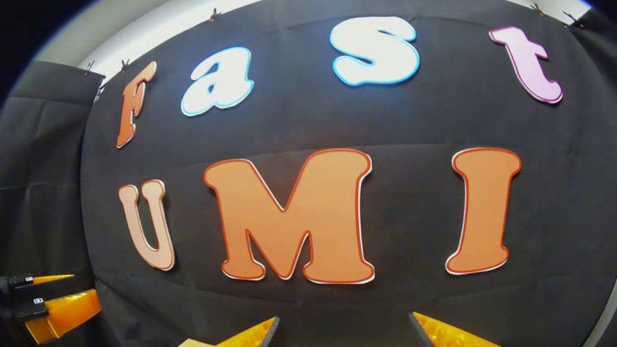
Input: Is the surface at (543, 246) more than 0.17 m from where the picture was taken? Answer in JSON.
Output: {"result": true}
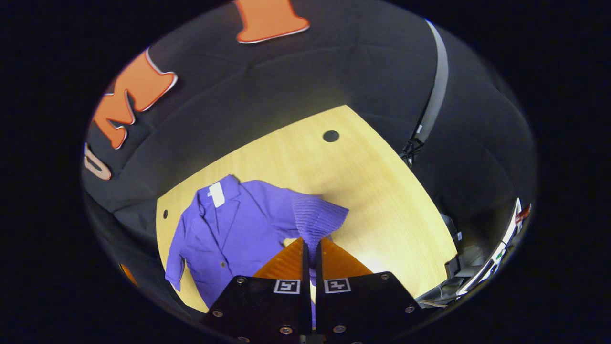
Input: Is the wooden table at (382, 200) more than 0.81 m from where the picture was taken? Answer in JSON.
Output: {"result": false}
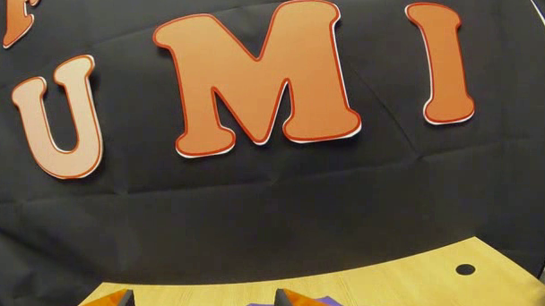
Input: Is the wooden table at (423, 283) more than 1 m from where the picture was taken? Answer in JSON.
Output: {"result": false}
